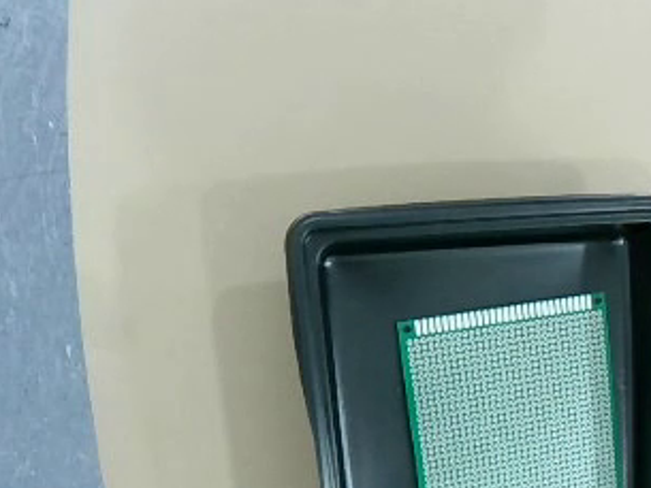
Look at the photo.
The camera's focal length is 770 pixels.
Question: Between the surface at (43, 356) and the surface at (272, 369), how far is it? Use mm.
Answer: The distance of the surface at (272, 369) from the surface at (43, 356) is about 938 mm.

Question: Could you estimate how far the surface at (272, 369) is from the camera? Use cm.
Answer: Measured from the camera, the surface at (272, 369) is 26.2 cm away.

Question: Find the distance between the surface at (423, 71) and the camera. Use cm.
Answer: From where the picture was taken, the surface at (423, 71) is about 27.0 cm away.

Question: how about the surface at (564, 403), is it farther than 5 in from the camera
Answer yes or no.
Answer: yes

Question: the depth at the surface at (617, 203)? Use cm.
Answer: From the viewpoint of this photo, the surface at (617, 203) is 24.3 cm away.

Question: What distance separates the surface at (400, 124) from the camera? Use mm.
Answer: The distance between the lens and the surface at (400, 124) is 269 mm.

